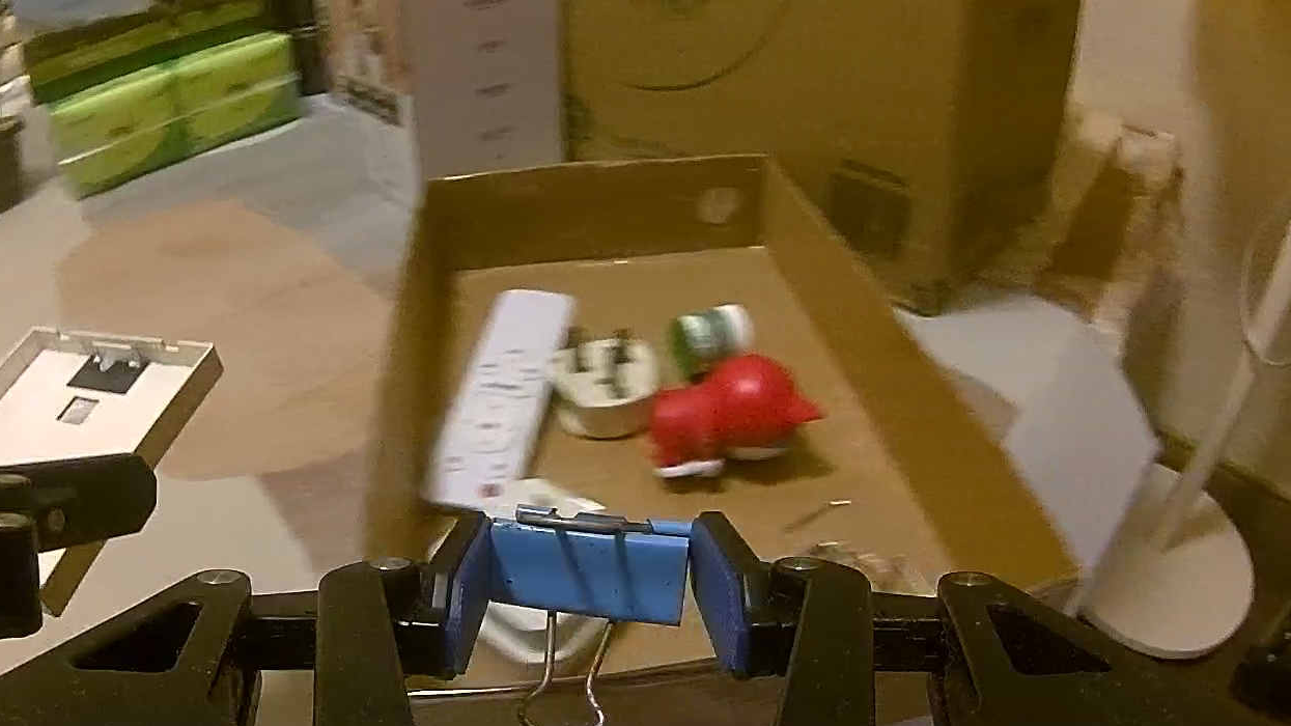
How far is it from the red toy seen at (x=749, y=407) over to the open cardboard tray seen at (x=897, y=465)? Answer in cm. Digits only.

7.7

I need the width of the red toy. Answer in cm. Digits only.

3.8

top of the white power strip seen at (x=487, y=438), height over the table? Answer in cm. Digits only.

2.1

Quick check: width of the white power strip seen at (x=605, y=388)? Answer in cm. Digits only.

4.7

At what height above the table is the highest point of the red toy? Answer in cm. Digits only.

4.4

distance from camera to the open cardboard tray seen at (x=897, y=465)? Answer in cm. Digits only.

32.3

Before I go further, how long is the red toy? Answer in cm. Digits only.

6.5

